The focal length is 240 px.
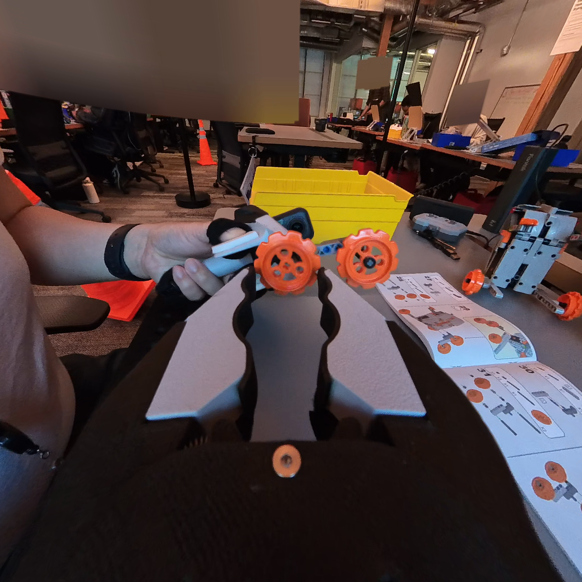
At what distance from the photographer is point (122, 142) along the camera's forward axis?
2.69 meters

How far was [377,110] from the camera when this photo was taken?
3.90 m

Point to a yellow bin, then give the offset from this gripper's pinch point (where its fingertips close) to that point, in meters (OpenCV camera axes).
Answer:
(327,201), offset (0.065, -0.142, 0.270)

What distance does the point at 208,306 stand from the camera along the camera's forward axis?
0.332ft

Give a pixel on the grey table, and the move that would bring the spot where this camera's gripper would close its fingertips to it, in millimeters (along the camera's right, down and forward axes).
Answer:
[441, 261], offset (282, -43, 302)

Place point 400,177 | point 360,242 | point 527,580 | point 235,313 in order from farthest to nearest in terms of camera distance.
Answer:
1. point 400,177
2. point 360,242
3. point 235,313
4. point 527,580

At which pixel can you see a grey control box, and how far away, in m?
[439, 225], 0.521 m

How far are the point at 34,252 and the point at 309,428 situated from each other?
1.190ft

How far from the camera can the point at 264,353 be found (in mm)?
261

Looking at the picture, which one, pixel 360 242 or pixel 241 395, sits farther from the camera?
pixel 360 242

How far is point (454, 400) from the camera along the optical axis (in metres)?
0.07

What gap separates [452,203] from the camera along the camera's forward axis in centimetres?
55.7

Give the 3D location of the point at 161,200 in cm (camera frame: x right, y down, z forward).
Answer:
(-147.8, -103.5, 278.5)

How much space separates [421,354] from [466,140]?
3.11m

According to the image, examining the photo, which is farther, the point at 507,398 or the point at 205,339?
the point at 507,398

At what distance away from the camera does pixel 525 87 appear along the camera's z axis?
433.1 cm

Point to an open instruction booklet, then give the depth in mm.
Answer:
(456, 330), 281 mm

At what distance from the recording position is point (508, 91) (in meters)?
4.61

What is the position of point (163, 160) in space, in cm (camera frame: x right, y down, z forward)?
(-237.6, -243.8, 456.2)

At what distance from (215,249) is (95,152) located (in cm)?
361.3

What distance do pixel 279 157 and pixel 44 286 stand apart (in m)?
1.69
